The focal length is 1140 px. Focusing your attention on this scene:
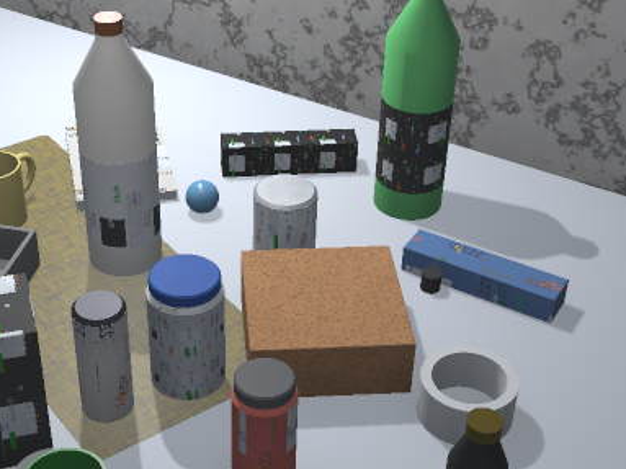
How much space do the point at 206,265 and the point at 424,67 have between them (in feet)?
1.248

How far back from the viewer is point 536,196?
1.508 metres

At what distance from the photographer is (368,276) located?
48.92 inches

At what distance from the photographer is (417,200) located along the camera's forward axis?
1.436 metres

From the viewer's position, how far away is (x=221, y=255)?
137.8cm

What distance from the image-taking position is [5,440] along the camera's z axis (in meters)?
1.064

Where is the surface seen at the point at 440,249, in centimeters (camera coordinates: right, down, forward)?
(15.0, 1.7, 134.6)

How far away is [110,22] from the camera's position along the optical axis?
118.3 centimetres

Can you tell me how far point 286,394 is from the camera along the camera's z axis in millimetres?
1011

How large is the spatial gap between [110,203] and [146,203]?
0.042m

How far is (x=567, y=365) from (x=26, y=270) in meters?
0.619

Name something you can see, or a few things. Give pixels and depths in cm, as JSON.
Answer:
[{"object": "mug", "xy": [2, 192], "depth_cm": 136.7}, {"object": "box", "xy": [487, 275], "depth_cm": 130.7}]

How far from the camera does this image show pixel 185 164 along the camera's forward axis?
154.5 centimetres

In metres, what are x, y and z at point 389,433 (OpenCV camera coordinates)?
(0.077, 0.200, 1.144)
